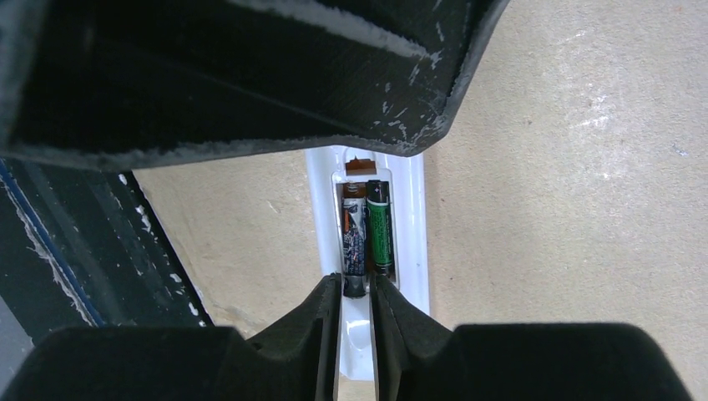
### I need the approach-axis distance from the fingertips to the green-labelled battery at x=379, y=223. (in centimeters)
Roughly 1.5 cm.

